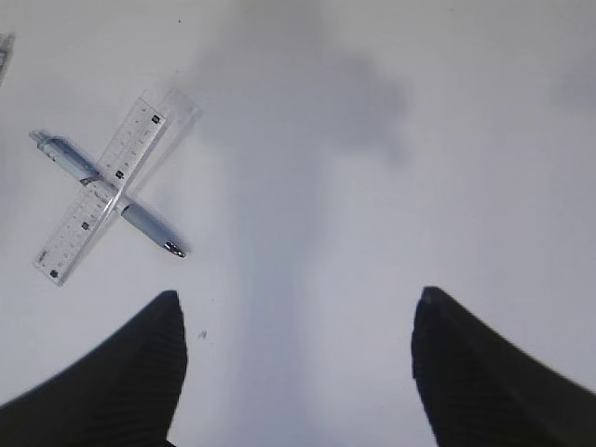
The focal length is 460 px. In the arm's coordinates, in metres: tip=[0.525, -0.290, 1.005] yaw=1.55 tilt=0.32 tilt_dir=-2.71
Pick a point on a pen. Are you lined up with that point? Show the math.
Pen: at (57, 148)
Going straight down, the gripper lands at: (332, 201)
Offset right in the image ≈ -0.206 m
Offset up in the image ≈ 0.038 m
Image right, in the arm's axes = (cos(yaw), sin(yaw)) = (cos(1.55), sin(1.55)) = (0.021, 1.000)
Image up, in the arm's axes = (-sin(yaw), cos(yaw)) = (-1.000, 0.021)
Move = offset right × image right + offset up × image up = -0.206 × (0.021, 1.000) + 0.038 × (-1.000, 0.021) = (-0.042, -0.205) m
New position = tip + move = (0.525, -0.290) + (-0.042, -0.205) = (0.483, -0.495) m
Distance to move = √((-0.042)² + (-0.205)²) = 0.209 m
Lined up (within 0.02 m)? 0.209 ≥ 0.02, so no
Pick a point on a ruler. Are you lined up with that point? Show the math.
Ruler: at (143, 126)
Going straight down, the gripper lands at: (332, 201)
Offset right in the image ≈ -0.132 m
Offset up in the image ≈ 0.053 m
Image right, in the arm's axes = (cos(yaw), sin(yaw)) = (cos(1.55), sin(1.55)) = (0.021, 1.000)
Image up, in the arm's axes = (-sin(yaw), cos(yaw)) = (-1.000, 0.021)
Move = offset right × image right + offset up × image up = -0.132 × (0.021, 1.000) + 0.053 × (-1.000, 0.021) = (-0.056, -0.131) m
New position = tip + move = (0.525, -0.290) + (-0.056, -0.131) = (0.469, -0.421) m
Distance to move = √((-0.056)² + (-0.131)²) = 0.142 m
Lined up (within 0.02 m)? 0.142 ≥ 0.02, so no
